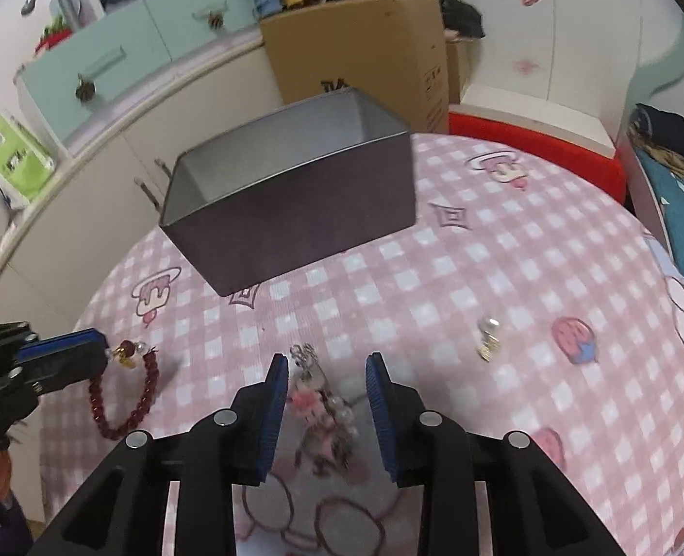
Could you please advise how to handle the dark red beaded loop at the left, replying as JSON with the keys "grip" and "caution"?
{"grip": "Hold it lightly by one part of the loop.", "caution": "Avoid pulling hard or snagging it, as the strand could break."}

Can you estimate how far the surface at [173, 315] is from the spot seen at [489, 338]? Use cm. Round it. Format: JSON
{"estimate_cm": 20}

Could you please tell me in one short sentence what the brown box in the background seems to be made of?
It seems to be made of cardboard.

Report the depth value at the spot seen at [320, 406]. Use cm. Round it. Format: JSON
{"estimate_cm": 13}

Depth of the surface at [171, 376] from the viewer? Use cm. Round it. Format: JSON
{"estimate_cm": 16}

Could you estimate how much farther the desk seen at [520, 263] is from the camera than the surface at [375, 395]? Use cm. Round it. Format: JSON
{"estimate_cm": 6}

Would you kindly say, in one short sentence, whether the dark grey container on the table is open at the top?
Yes, the dark grey container is open at the top.

